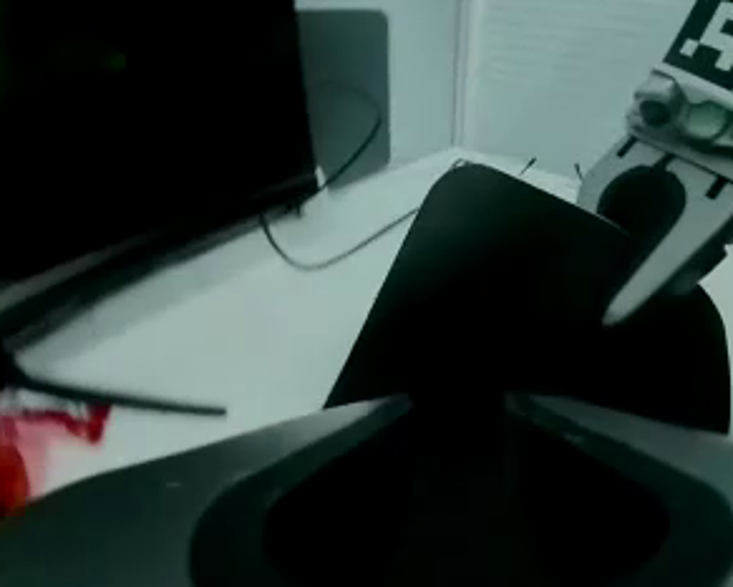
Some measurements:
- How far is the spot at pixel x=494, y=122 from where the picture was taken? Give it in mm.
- approximately 629 mm
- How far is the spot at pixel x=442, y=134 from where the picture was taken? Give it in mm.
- approximately 670 mm
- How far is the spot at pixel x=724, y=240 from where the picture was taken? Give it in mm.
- approximately 133 mm
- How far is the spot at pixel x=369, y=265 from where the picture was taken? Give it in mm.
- approximately 412 mm
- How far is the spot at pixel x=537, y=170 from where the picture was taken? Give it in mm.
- approximately 594 mm
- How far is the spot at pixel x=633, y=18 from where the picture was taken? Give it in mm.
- approximately 359 mm
